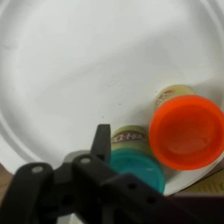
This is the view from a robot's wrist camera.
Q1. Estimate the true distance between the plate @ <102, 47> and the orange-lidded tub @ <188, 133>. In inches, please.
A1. 3.6

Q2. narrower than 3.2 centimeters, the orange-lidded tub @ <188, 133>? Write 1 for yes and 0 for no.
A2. 0

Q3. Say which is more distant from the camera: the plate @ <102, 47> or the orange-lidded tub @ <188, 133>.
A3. plate

